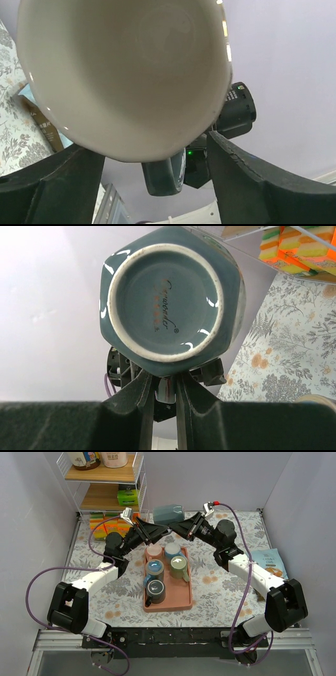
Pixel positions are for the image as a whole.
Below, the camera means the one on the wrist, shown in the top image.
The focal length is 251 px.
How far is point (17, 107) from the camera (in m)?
0.578
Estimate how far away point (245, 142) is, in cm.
79.2
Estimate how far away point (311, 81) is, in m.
0.740
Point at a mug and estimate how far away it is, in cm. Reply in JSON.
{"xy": [124, 46], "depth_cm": 12.1}
